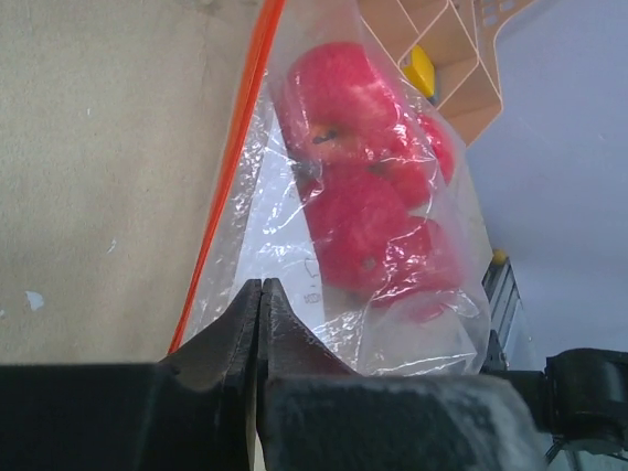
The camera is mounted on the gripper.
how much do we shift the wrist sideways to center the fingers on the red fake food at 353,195 4.5 cm right.
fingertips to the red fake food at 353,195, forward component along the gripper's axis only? 8.3 cm.
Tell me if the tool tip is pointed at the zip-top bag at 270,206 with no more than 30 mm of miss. Yes.
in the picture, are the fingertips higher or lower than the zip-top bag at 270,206 Lower.
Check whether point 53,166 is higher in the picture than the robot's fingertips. Yes.
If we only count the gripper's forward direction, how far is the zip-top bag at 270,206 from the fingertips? 5.7 cm.
